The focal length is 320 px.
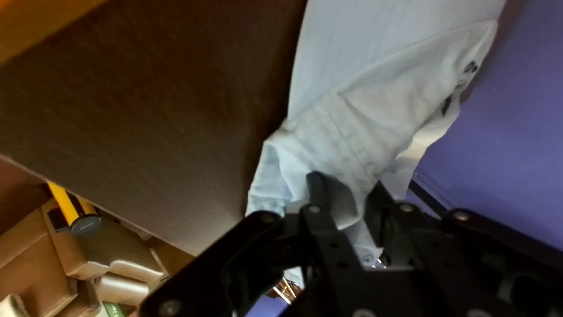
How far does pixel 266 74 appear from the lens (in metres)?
0.133

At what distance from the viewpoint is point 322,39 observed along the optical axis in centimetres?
13.0

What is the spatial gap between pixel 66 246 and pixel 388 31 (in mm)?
1725

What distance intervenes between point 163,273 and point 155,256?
135 mm

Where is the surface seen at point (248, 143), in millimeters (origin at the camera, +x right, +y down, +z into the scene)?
(-17, -8, 157)

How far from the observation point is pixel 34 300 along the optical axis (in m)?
1.368

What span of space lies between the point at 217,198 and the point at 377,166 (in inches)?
3.30

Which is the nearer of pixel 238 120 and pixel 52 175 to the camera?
pixel 52 175

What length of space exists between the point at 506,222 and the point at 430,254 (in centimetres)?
65.0

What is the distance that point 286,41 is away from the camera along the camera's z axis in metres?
0.128

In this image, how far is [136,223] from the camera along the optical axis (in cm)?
14.2

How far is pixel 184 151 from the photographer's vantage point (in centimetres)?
13.1

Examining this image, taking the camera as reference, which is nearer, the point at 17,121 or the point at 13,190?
the point at 17,121

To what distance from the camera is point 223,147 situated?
14.6cm

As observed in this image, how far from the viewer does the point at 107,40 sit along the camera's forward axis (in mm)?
83

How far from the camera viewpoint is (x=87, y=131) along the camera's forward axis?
9.6 centimetres

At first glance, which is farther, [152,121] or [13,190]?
[13,190]

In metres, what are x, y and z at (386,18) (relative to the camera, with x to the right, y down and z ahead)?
(0.040, -0.055, 0.125)

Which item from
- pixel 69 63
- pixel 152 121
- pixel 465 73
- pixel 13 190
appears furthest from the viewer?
pixel 13 190

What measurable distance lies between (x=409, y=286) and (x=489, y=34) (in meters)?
0.112

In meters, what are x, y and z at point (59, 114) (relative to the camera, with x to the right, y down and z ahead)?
(-0.061, -0.012, 0.087)

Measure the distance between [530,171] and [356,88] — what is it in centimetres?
49.4

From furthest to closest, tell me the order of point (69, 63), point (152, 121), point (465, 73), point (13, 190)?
point (13, 190), point (465, 73), point (152, 121), point (69, 63)
